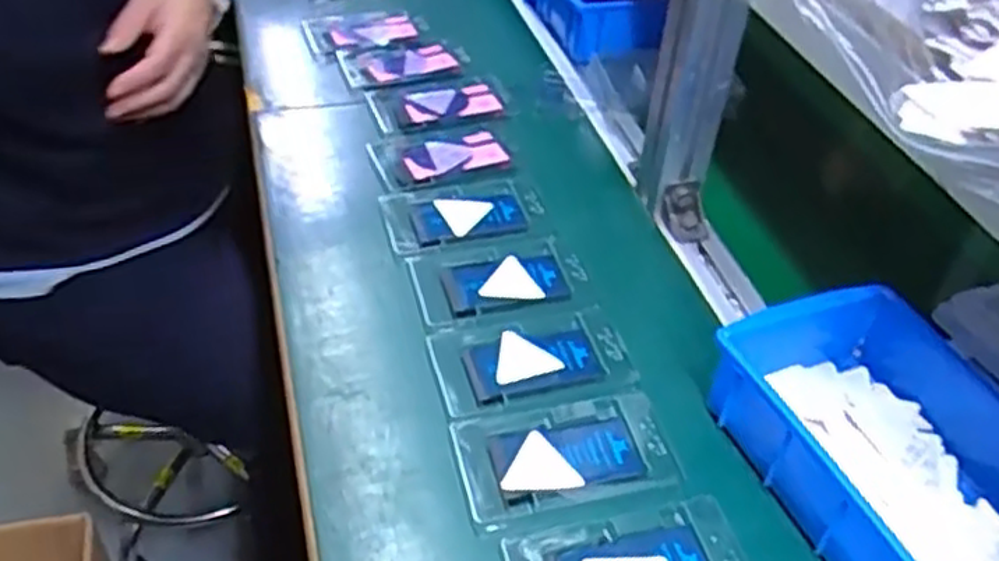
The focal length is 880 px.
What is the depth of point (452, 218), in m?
0.692
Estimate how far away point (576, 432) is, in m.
0.526
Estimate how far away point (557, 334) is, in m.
0.583
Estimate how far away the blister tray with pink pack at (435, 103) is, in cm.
80.8
